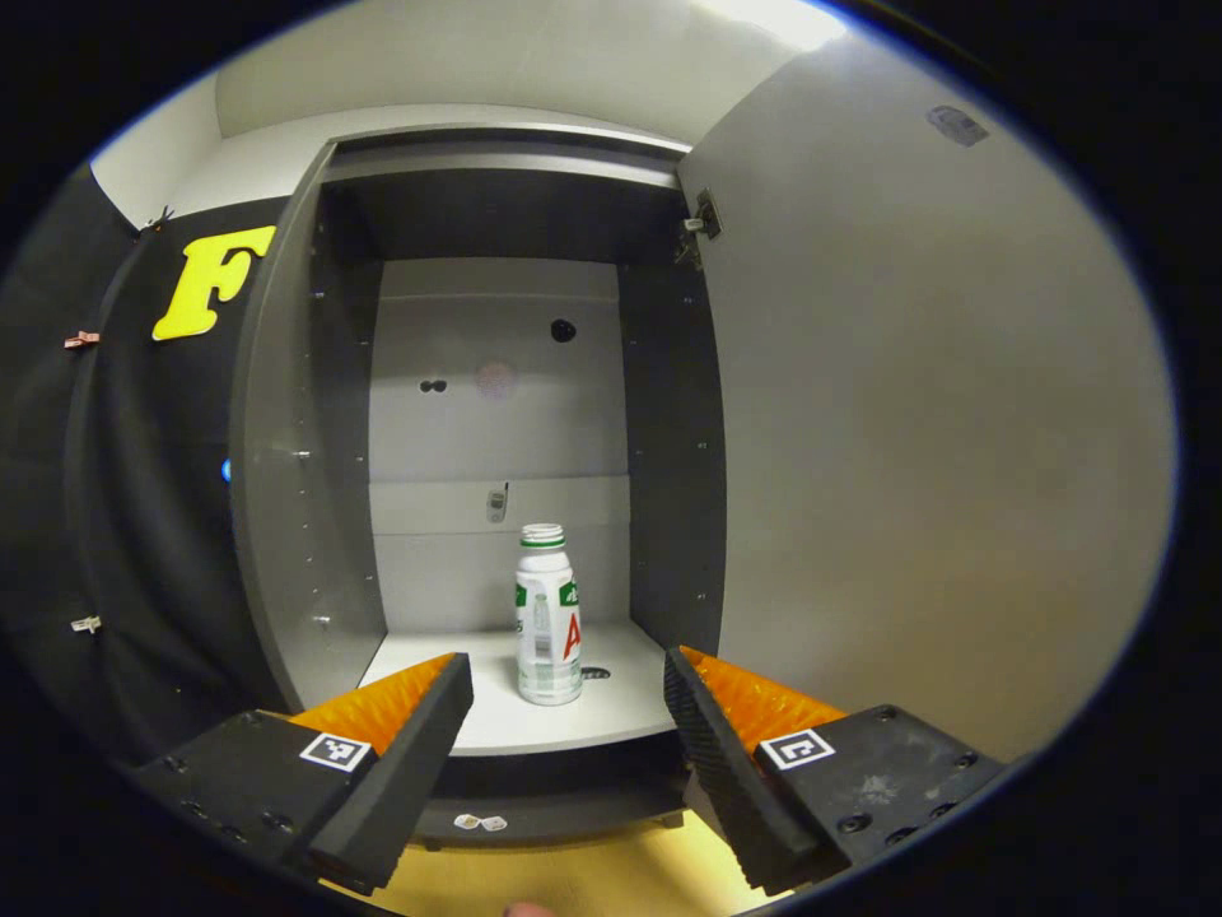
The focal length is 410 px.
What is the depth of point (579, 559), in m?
0.547
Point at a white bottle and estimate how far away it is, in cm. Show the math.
Position in the image: (547, 614)
Endpoints: (517, 615), (580, 614)
Size in the image = sqrt((580 - 517)^2 + (615 - 614)^2) = 63 px
Real size: about 5.4 cm
Distance = focal length * real size / size in the image = 410 * 5.4 / 63 = 35.1 cm
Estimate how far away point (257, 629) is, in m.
0.199
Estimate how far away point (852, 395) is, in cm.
17.0
